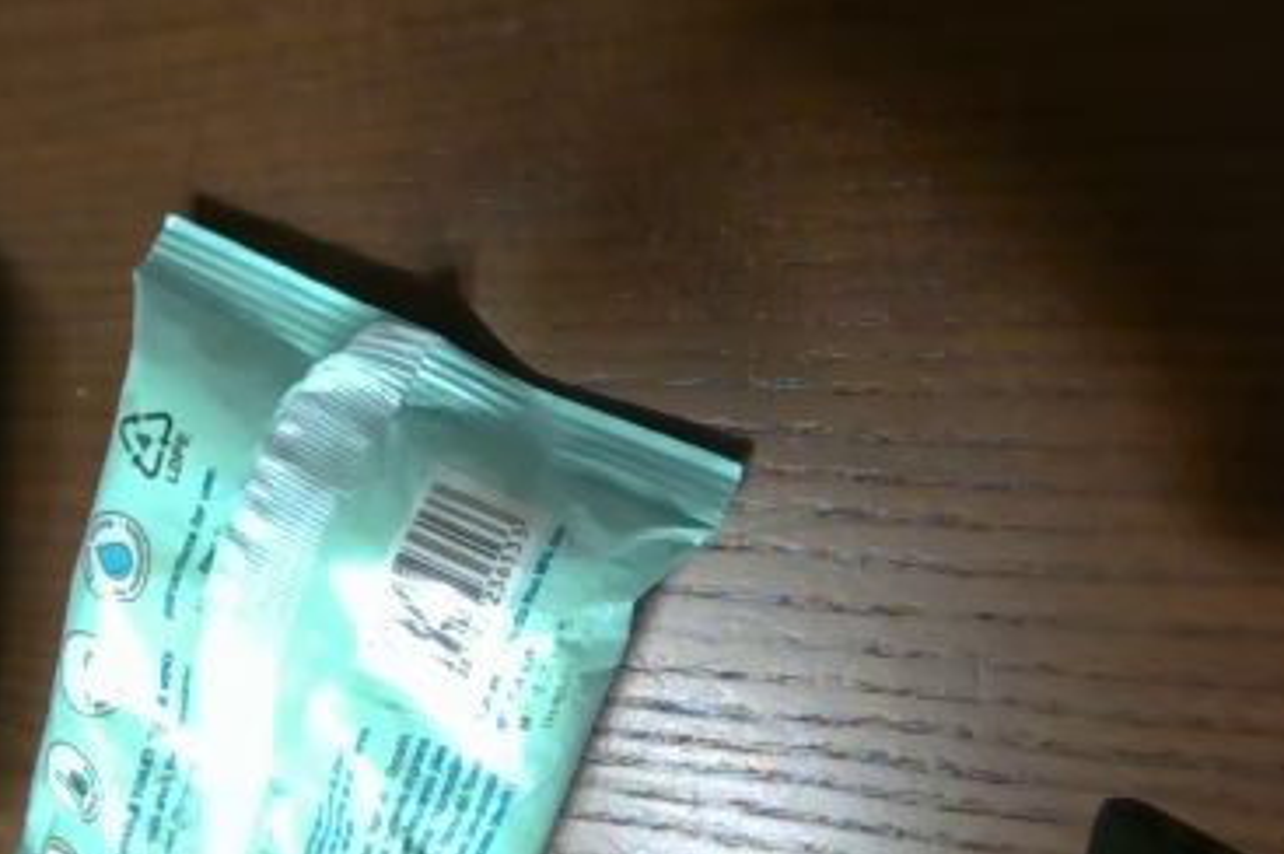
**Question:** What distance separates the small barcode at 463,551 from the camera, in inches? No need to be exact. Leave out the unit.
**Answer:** 6

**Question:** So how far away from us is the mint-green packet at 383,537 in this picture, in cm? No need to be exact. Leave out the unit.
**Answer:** 14

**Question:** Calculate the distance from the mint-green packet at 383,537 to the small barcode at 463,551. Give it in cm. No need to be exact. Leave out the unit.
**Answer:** 1

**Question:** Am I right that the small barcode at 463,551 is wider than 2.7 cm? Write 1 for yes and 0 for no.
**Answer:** 0

